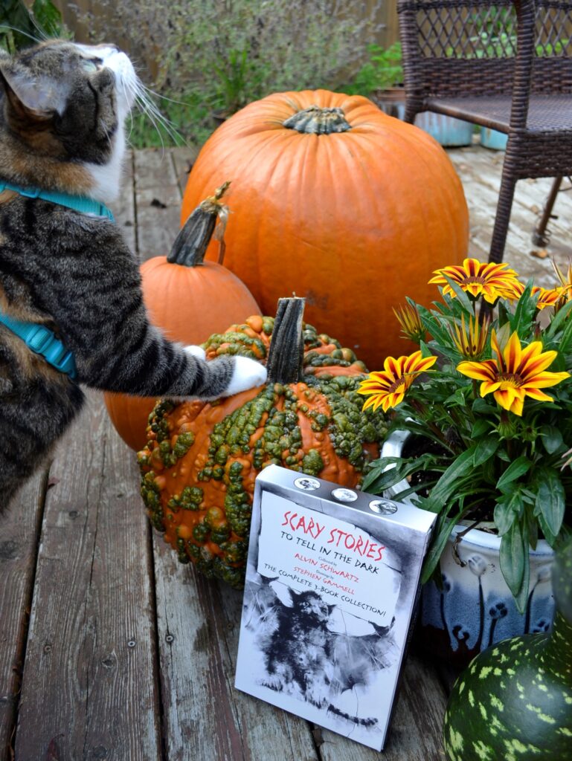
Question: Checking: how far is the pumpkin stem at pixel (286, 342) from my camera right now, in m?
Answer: approximately 0.964 m

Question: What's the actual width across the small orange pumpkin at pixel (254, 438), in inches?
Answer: approximately 9.4 in

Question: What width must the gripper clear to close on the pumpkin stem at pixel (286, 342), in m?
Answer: approximately 0.030 m

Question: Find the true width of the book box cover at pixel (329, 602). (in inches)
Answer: approximately 5.5 in

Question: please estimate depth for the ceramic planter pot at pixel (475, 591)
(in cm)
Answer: approximately 87.6 cm

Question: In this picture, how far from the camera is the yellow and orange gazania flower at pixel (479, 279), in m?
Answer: approximately 0.923 m

